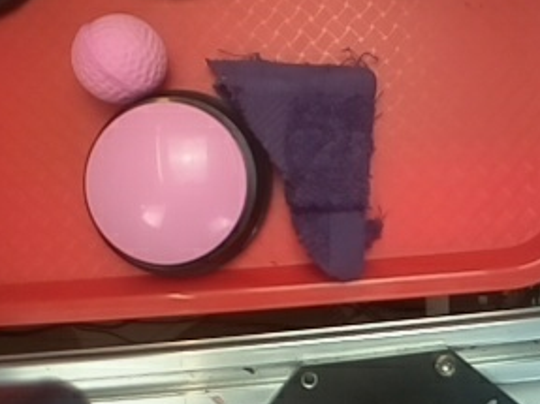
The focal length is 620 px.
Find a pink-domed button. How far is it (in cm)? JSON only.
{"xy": [170, 181], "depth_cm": 26.7}
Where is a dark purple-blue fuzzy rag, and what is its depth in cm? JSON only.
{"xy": [311, 158], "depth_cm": 28.7}
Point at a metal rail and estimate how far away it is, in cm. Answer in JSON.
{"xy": [245, 357], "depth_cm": 28.6}
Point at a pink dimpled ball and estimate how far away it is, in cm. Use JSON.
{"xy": [119, 57], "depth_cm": 27.6}
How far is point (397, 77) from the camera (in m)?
0.30
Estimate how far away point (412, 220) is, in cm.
30.1
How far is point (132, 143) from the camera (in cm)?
26.6
